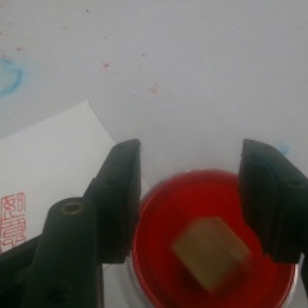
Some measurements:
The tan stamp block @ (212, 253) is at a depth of twelve centimetres.
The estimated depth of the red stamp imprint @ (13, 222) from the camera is fifteen centimetres.
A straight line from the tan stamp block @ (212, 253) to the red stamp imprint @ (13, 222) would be ten centimetres long.
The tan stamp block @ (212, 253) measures three centimetres across.
